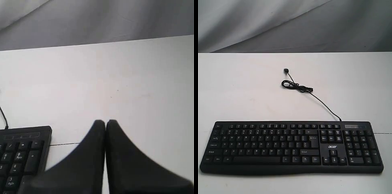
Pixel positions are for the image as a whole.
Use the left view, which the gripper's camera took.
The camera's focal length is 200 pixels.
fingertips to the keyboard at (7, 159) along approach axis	5.2 inches
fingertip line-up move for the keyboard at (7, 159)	left 5.3 inches; down 4.8 inches
